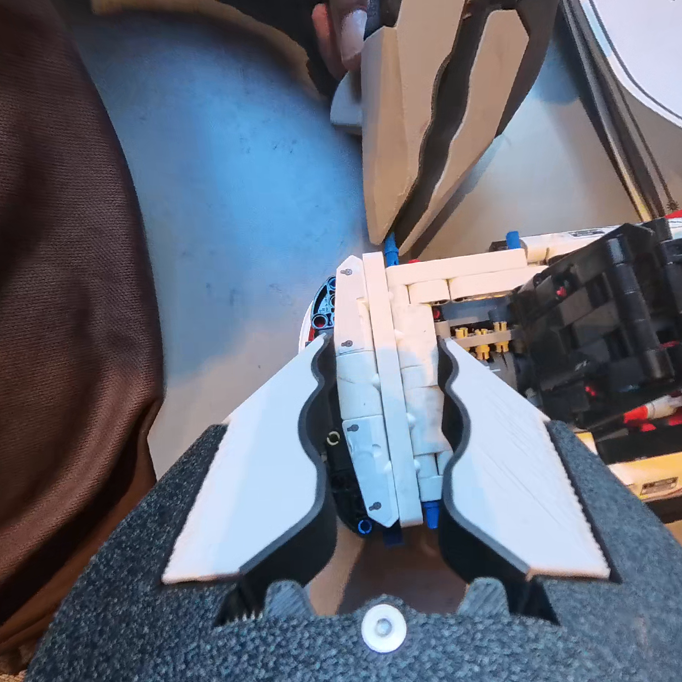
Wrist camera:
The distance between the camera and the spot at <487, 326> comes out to 15.6 cm.
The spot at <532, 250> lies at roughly 14.9 cm from the camera.
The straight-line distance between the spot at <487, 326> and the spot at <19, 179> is 19.7 cm.
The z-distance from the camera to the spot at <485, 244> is 20.2 cm.
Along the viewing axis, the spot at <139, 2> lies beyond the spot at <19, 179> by 11.0 cm.
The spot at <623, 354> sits 10.0 cm from the camera.
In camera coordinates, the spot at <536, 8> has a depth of 16.1 cm.
